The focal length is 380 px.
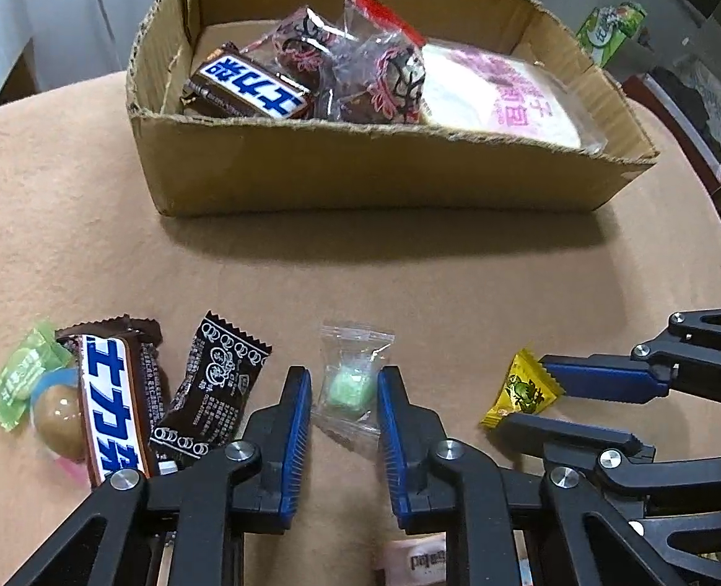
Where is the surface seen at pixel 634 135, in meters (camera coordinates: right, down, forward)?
(0.166, -0.091, 0.170)

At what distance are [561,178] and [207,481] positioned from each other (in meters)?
0.177

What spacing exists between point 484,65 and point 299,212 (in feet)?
0.445

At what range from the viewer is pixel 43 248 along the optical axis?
12.4 cm

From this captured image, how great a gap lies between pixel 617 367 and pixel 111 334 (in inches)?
7.13

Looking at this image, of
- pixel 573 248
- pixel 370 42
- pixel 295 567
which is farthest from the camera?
pixel 573 248

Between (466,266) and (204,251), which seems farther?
(466,266)

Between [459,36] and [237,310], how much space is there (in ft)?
0.834

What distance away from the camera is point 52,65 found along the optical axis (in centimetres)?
39.9

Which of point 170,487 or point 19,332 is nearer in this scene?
point 170,487

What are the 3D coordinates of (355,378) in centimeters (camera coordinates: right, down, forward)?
(-0.1, 2.8, 12.1)

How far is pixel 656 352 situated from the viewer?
11.3cm

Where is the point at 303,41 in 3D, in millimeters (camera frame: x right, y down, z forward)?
(-25, -115, 146)

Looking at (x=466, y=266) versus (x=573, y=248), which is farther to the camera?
(x=573, y=248)

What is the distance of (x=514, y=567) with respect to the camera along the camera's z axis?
47 mm

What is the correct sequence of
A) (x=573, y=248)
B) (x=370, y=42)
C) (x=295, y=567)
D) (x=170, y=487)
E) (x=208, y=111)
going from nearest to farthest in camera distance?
(x=170, y=487) → (x=295, y=567) → (x=370, y=42) → (x=208, y=111) → (x=573, y=248)

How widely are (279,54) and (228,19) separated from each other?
0.300 feet

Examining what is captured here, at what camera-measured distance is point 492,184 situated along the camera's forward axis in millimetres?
153

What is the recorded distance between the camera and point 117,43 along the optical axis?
0.431 m

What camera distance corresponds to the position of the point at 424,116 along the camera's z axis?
5.83 inches

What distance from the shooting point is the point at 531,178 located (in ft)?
0.492

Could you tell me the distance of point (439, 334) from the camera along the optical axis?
155 mm

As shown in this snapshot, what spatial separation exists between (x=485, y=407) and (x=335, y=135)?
4.67 inches
